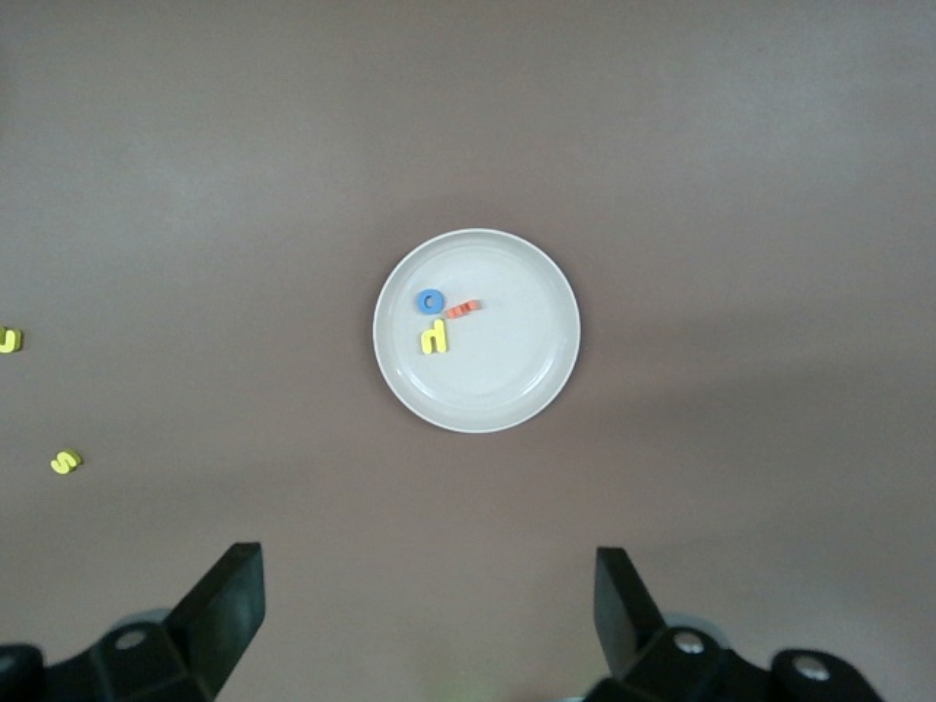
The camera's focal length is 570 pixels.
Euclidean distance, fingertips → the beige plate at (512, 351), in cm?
approx. 40.9 cm

